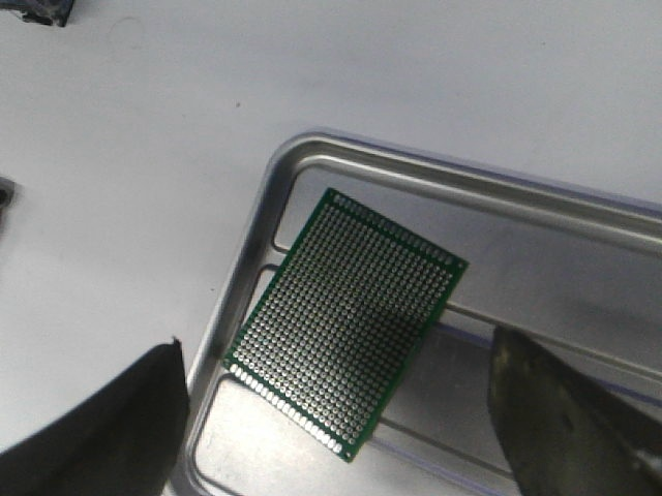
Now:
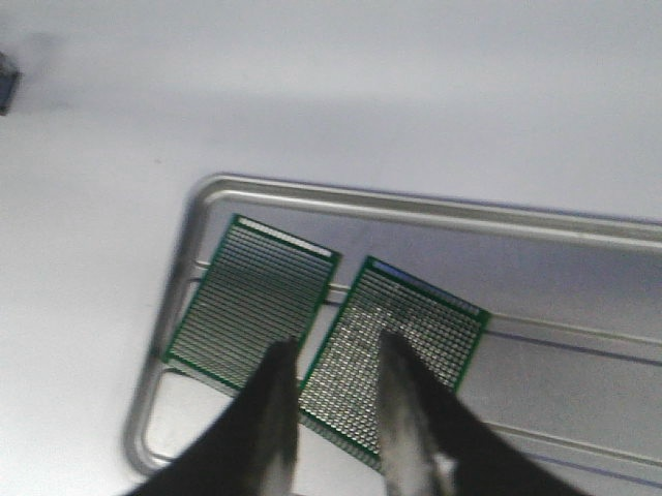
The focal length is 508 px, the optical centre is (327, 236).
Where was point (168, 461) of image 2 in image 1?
[218, 489]
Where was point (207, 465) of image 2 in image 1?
on the gripper
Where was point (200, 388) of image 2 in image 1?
[264, 407]
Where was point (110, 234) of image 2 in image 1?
[173, 191]
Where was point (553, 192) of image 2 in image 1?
out of view
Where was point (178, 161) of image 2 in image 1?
[262, 107]
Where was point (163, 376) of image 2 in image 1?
[222, 383]
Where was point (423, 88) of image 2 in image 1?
[615, 34]
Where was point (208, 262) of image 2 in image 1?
[288, 247]
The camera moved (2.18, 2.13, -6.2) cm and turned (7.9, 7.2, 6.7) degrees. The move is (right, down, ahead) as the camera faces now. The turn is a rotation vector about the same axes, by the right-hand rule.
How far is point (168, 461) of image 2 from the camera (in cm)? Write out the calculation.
Match in image 1: (218, 489)
Lens distortion: small
Without the rotation = (218, 489) rotated by (-7.9, -7.2, -6.7) degrees = (175, 611)
Shift in y = 611 - 461 = 150 px
Pixels from centre = 611 - 236 = 375 px
Depth = (focal length * move down - pixels from centre * move ahead) / shift = (508 * 2.13 - 375 * (-6.2)) / 150 = (1082.04 - (-2325)) / 150 = 3407.04 / 150 = 22.7 cm
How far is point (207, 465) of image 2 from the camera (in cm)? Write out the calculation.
Match in image 1: it moves with the camera, so can't triangulate
Estimated depth ~ 6.9 cm
